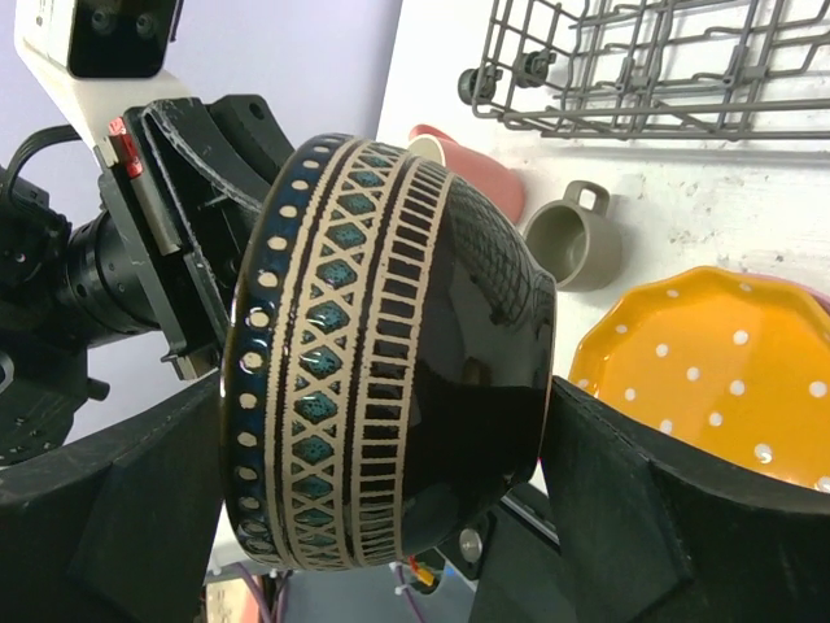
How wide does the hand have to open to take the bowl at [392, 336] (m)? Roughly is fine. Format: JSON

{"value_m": 0.07}

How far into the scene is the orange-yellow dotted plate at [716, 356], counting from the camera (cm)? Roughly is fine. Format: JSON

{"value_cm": 31}

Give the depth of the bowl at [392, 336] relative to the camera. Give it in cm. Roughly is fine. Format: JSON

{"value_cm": 10}

